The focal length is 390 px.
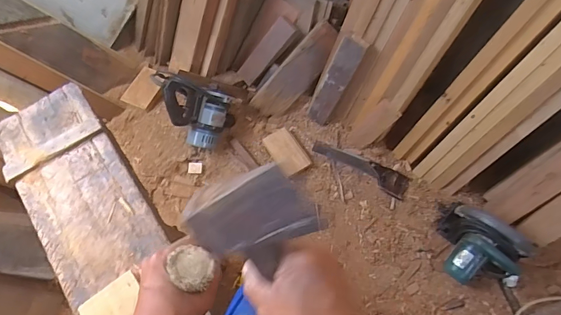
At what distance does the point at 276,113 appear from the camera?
4.548 ft

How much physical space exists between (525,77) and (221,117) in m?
0.874

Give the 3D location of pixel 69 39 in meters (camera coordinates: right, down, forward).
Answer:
(-0.666, -0.372, 1.226)

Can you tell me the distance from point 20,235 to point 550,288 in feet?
5.007

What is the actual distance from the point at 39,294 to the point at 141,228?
1.717 feet

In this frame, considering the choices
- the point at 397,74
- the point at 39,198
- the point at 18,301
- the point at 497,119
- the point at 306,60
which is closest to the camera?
the point at 39,198

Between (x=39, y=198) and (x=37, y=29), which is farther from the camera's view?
(x=37, y=29)

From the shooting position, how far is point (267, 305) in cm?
35.9

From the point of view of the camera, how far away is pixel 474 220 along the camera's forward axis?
117.1 cm

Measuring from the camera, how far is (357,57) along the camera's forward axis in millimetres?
1175

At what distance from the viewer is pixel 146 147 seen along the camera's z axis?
4.430ft

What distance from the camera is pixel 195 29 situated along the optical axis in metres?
1.311

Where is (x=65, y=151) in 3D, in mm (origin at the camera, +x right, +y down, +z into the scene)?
(-417, -11, 752)

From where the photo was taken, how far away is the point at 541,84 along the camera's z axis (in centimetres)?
91.5

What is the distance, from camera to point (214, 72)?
142.0 cm

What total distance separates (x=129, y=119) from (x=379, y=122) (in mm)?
862

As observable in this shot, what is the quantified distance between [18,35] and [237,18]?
659 mm

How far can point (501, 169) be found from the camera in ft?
3.993

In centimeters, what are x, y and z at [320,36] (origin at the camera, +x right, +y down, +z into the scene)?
(13.3, -39.9, 127.6)

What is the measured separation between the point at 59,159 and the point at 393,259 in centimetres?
100.6

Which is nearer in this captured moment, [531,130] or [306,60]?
[531,130]

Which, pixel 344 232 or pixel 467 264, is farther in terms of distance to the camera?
pixel 344 232

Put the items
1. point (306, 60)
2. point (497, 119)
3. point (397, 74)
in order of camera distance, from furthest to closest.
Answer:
point (306, 60) > point (397, 74) > point (497, 119)
